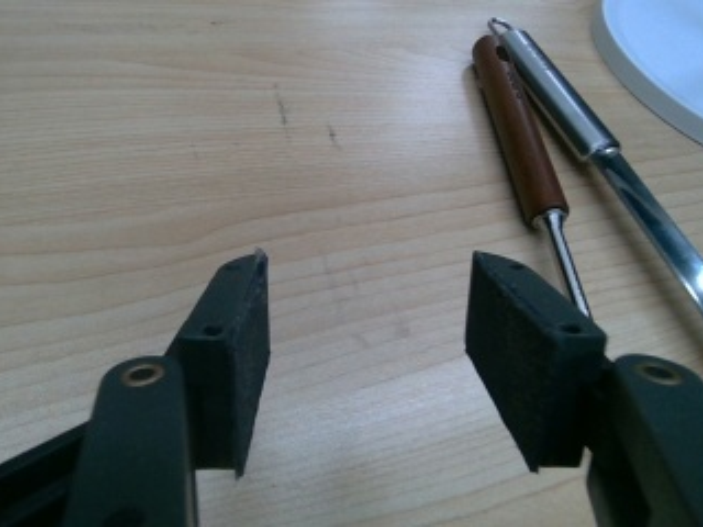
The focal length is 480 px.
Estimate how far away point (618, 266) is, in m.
0.207
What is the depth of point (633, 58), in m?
0.282
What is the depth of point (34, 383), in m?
0.147
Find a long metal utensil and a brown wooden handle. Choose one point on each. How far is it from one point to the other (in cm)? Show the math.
Long metal utensil: at (589, 139), depth ≈ 22.6 cm
Brown wooden handle: at (532, 174), depth ≈ 20.7 cm
Offset across the image ≈ 4.2 cm
Depth offset = 22.6 - 20.7 = 1.9 cm
Total distance = sqrt(offset across the image^2 + depth offset^2) = sqrt(4.2^2 + 1.9^2) = 4.6 cm
